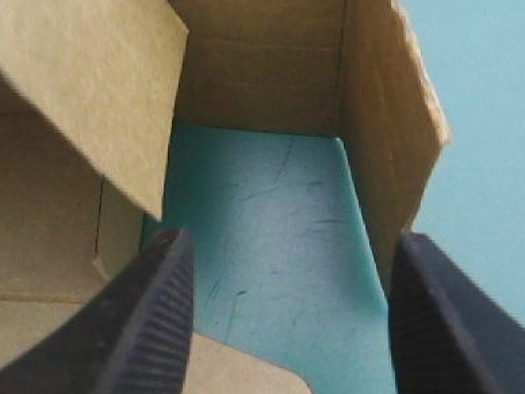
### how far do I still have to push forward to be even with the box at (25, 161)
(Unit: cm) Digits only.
22.1

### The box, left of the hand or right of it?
left

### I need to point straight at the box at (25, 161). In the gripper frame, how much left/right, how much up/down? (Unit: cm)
14.0 to the left; 8.3 down

